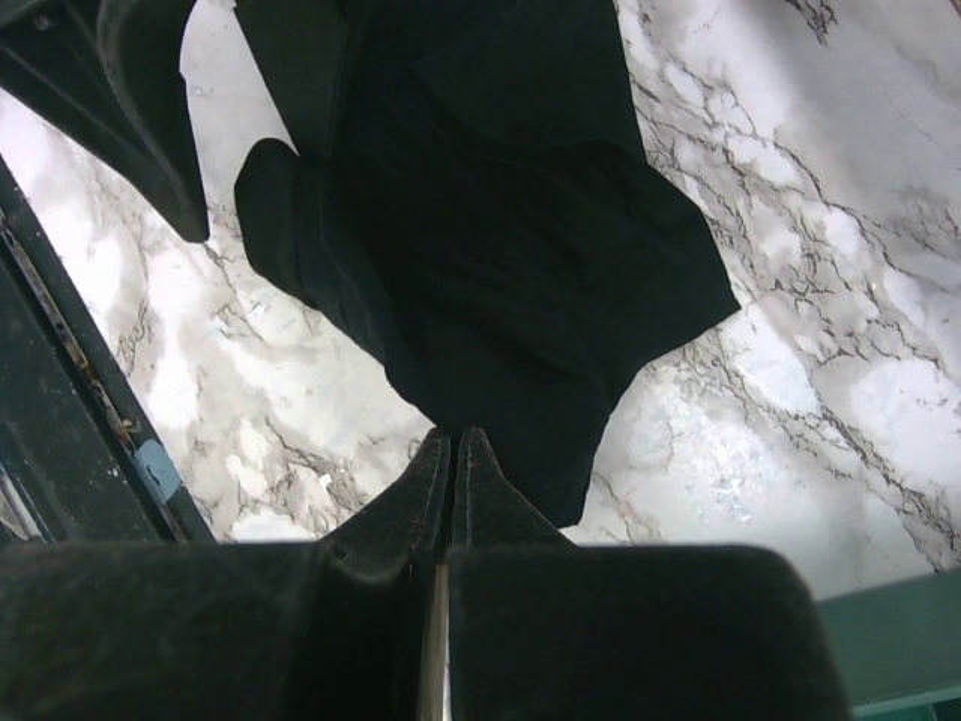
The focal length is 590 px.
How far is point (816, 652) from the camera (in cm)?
3.1
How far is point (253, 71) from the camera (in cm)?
29.0
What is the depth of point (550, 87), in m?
0.254
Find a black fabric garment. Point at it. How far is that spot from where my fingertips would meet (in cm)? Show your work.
Where the fingertips would meet: at (460, 441), depth ≈ 14.9 cm
Black fabric garment: at (488, 233), depth ≈ 26.4 cm
Forward = object depth - fingertip depth = 26.4 - 14.9 = 11.5 cm
Right of the fingertips ≈ 0.8 cm
Down from the fingertips ≈ -7.8 cm
Straight-line distance = √(forward² + right² + down²) = √(11.5² + 0.8² + (-7.8)²) = 13.9 cm
